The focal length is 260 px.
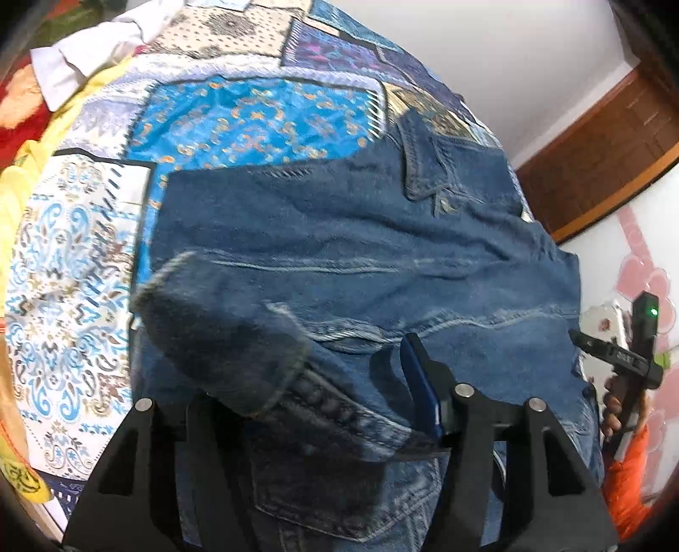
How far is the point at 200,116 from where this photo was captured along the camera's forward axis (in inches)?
7.70

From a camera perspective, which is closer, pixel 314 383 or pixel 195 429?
pixel 195 429

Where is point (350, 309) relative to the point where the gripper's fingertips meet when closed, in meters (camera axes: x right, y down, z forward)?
(0.007, -0.011, 0.039)

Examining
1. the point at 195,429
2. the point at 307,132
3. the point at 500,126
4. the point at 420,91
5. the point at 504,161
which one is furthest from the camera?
the point at 500,126

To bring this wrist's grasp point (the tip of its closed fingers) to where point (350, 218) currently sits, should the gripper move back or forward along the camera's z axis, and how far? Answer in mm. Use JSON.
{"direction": "forward", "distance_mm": 75}

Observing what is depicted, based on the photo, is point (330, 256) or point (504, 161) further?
point (504, 161)

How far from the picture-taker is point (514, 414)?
61 mm

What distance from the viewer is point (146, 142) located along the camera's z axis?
17.0 centimetres

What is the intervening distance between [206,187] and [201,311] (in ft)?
0.46

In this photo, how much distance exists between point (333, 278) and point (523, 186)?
234.8 cm

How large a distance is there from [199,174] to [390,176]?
170mm

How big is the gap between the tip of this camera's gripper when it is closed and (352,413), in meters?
0.05

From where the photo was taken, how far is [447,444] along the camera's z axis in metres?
0.06

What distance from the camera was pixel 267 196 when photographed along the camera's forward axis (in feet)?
0.63

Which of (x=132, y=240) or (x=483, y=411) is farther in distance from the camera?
(x=132, y=240)

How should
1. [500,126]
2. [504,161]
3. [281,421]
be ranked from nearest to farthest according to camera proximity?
[281,421] < [504,161] < [500,126]

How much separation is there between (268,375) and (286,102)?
261 mm

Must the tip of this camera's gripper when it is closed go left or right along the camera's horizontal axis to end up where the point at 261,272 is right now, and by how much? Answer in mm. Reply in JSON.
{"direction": "left", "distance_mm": 51}

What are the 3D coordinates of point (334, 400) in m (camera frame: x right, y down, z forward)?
(-0.002, 0.047, 0.089)

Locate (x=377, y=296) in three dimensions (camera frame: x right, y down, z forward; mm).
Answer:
(26, 16, 179)

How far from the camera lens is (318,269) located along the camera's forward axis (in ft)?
0.59

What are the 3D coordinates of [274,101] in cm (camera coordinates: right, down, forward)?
(-6.8, -18.0, 22.4)

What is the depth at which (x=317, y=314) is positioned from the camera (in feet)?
0.53

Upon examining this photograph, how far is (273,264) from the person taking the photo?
172 millimetres

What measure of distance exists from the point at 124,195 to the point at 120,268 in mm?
64

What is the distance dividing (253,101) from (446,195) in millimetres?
226

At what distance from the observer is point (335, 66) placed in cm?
28.3
